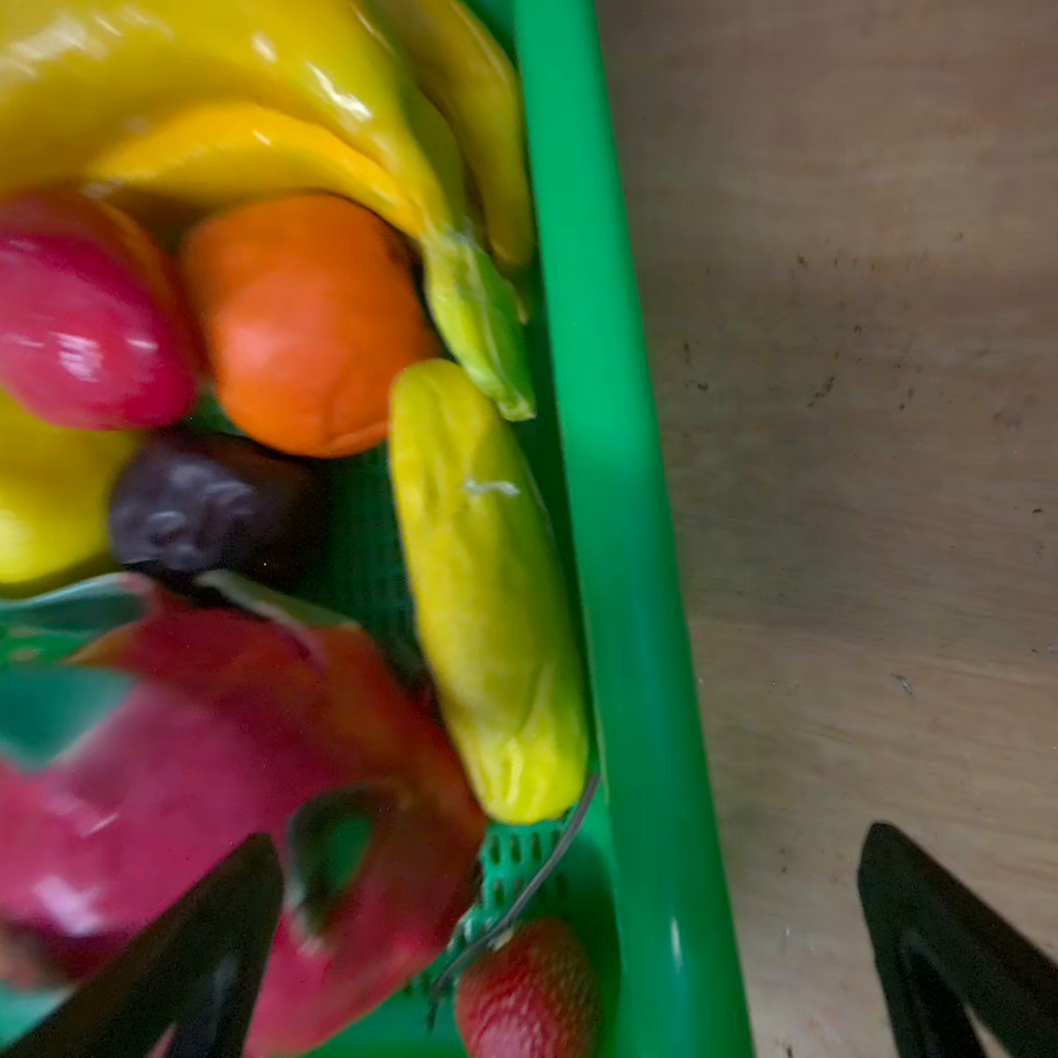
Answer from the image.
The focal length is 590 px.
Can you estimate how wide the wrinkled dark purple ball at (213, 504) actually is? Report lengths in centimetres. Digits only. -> 3.7
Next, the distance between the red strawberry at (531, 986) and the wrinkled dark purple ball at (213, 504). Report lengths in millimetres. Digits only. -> 148
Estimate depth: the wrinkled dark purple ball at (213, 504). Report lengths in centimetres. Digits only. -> 16.8
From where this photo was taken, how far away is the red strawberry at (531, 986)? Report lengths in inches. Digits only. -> 6.0
